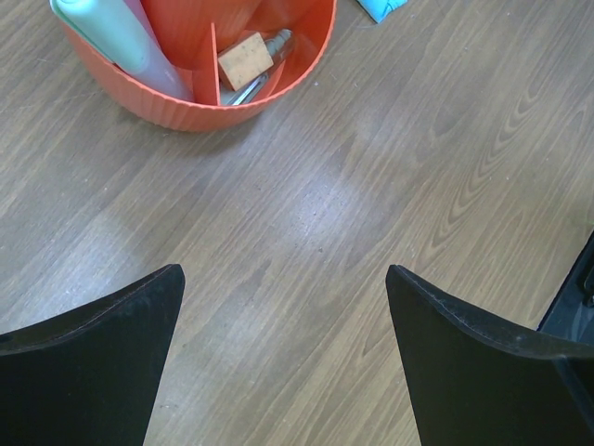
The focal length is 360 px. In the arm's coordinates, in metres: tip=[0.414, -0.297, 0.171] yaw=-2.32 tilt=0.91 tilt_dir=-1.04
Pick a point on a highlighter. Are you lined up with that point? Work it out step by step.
Highlighter: at (106, 23)
Spot straight below the gripper: (226, 248)
Gap right in the image ~ -0.066 m
Gap up in the image ~ 0.096 m
Image right, in the arm's axes = (cos(yaw), sin(yaw)) = (cos(-2.32), sin(-2.32)) = (-0.681, -0.732)
Image up, in the arm's axes = (-sin(yaw), cos(yaw)) = (0.732, -0.681)
Move = gap right * image right + gap up * image up = -0.066 * (-0.681, -0.732) + 0.096 * (0.732, -0.681) = (0.115, -0.017) m
Goal = tip + move = (0.414, -0.297) + (0.115, -0.017) = (0.529, -0.314) m
Length of the move = sqrt(0.115**2 + (-0.017)**2) = 0.116 m
Lined up (within 0.02 m)? 0.116 >= 0.02, so no
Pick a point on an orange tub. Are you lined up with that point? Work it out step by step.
Orange tub: at (312, 25)
Spot straight below the gripper: (226, 248)
Gap right in the image ~ 0.038 m
Gap up in the image ~ 0.139 m
Image right, in the arm's axes = (cos(yaw), sin(yaw)) = (cos(-2.32), sin(-2.32)) = (-0.681, -0.732)
Image up, in the arm's axes = (-sin(yaw), cos(yaw)) = (0.732, -0.681)
Move = gap right * image right + gap up * image up = 0.038 * (-0.681, -0.732) + 0.139 * (0.732, -0.681) = (0.076, -0.122) m
Goal = tip + move = (0.414, -0.297) + (0.076, -0.122) = (0.490, -0.419) m
Length of the move = sqrt(0.076**2 + (-0.122)**2) = 0.144 m
Lined up (within 0.02 m)? 0.144 >= 0.02, so no
